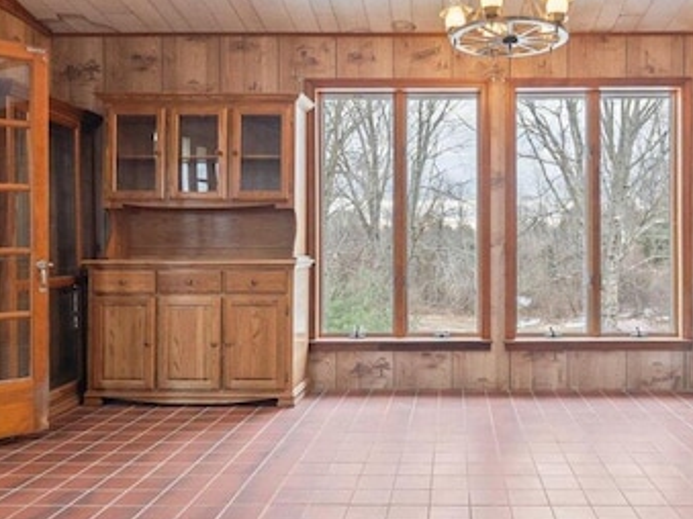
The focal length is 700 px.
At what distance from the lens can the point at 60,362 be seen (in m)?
4.73

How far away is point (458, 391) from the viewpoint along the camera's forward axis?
197 inches

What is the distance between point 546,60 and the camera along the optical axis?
4.90 metres

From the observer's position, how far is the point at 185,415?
448 cm

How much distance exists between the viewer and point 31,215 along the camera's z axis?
3923mm

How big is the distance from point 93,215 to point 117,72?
106 centimetres

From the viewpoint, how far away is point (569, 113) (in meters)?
5.01

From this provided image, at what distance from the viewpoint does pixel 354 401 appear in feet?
15.7

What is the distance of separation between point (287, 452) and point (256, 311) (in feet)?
3.71

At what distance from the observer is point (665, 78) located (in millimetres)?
4869

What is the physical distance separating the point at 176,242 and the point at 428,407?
213 centimetres

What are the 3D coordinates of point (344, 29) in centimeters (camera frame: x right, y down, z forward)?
(-1, -164, 489)

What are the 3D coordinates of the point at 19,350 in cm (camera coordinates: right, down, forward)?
(-181, 50, 391)

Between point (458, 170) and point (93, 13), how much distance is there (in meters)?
2.79

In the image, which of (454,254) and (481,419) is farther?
(454,254)

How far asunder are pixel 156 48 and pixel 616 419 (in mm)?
4009

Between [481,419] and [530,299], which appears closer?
[481,419]

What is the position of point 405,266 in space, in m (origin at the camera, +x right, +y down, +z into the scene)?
(0.44, 0.05, 5.11)

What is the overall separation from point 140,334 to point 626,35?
3970 mm

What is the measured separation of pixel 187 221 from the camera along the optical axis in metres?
5.06
